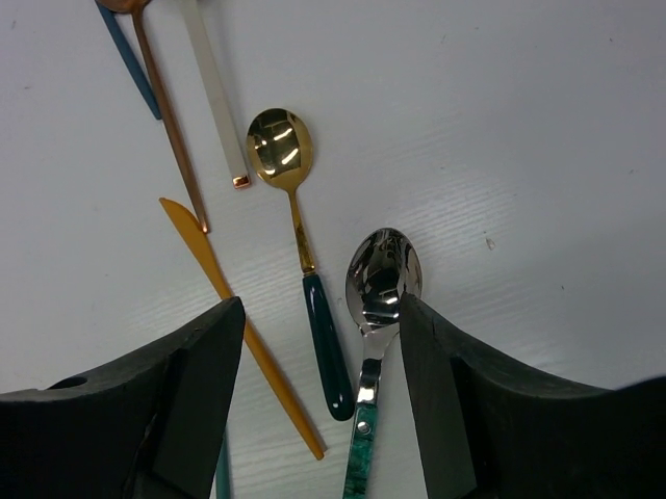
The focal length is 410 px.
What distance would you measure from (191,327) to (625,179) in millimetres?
234

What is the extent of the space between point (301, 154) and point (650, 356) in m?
0.218

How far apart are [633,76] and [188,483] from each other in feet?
0.923

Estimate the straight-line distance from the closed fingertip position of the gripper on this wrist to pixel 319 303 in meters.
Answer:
0.090

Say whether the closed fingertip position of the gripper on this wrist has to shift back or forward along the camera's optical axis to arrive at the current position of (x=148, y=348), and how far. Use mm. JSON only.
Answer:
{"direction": "back", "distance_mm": 53}

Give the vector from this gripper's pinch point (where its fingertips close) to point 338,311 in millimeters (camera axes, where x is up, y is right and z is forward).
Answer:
(-16, 7, 94)

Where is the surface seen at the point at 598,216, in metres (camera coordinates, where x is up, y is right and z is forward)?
(0.020, 0.144, 0.223)

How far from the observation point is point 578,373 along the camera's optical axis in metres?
0.220

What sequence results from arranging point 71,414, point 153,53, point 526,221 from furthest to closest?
1. point 153,53
2. point 526,221
3. point 71,414

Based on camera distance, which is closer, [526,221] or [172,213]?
[526,221]

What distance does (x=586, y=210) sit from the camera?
22.4 cm

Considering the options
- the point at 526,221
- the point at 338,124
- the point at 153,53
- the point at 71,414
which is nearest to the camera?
the point at 71,414

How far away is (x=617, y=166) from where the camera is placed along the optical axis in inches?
8.78

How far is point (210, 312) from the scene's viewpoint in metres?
0.125

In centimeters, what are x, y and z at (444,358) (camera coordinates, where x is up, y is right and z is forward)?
(-2.3, 2.3, 8.8)

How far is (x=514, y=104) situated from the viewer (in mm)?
234

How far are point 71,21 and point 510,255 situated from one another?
1.094ft

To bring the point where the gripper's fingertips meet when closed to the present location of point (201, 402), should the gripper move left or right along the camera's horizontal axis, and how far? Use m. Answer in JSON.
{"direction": "left", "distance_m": 0.028}

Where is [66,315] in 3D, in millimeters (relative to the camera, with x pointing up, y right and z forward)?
(-42, -180, 273)

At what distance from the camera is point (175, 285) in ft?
0.856

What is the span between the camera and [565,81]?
23.0 centimetres

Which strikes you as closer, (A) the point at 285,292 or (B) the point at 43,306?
(A) the point at 285,292

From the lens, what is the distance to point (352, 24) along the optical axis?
0.253 m

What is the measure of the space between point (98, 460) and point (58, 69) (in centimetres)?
31.9

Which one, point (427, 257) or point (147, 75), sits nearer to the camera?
point (427, 257)

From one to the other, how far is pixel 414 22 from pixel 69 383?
0.256 metres

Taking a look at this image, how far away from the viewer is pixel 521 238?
0.229 metres
